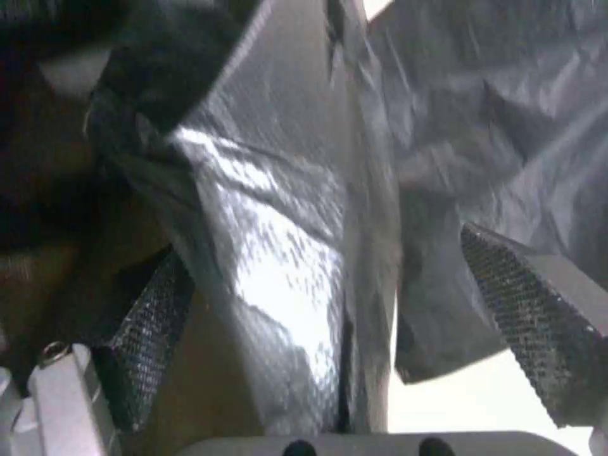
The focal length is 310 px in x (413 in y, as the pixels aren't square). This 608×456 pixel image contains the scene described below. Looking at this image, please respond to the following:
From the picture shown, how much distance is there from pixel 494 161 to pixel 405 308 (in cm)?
14.3

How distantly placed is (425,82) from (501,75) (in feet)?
0.221

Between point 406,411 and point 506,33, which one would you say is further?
point 406,411

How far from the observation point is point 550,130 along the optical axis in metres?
0.278

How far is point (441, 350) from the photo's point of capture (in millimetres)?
349

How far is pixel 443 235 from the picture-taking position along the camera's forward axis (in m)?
0.313

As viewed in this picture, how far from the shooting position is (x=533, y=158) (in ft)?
0.929

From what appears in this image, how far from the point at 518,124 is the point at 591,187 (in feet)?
0.255

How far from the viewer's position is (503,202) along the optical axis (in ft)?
0.962

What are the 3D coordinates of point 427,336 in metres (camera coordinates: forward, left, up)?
(0.344, -0.137, -0.092)

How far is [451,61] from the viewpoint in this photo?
0.992ft

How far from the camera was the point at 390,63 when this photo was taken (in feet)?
1.064

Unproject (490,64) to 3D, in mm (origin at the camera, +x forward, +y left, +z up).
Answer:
(289, -176, 117)

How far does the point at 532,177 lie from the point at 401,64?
0.495ft

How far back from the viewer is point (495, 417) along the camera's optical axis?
1.140ft

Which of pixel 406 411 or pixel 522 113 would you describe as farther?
pixel 406 411
